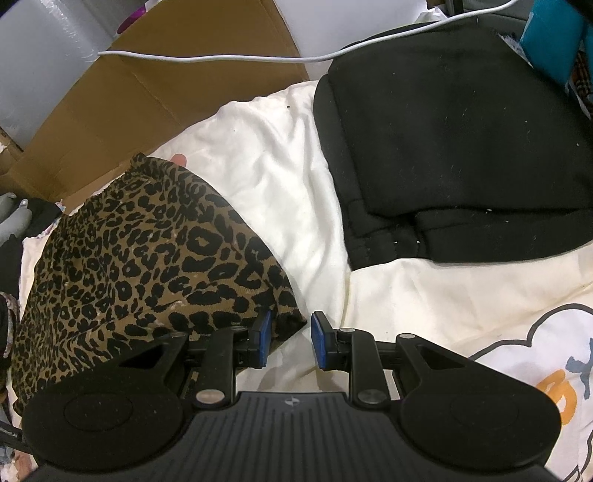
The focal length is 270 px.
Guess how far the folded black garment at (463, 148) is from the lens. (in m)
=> Approximately 0.149m
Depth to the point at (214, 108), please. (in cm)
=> Approximately 38.0cm
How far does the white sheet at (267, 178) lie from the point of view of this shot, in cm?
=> Approximately 24.0cm
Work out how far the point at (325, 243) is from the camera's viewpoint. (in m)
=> Approximately 0.183m
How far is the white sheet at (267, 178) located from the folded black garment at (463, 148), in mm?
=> Approximately 164mm
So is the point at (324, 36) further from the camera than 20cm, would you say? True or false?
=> True
